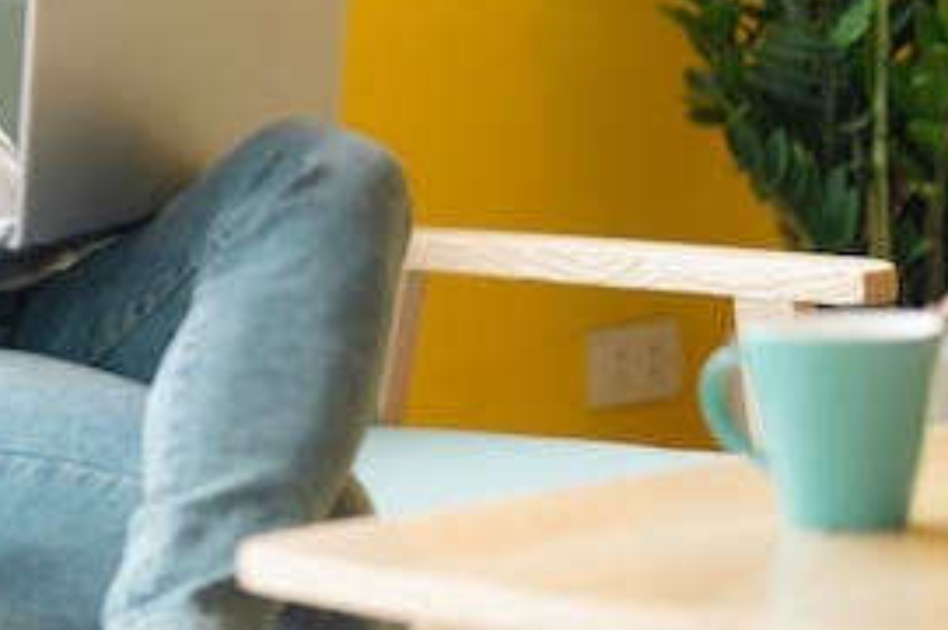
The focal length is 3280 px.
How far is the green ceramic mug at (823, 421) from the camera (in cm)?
161.0
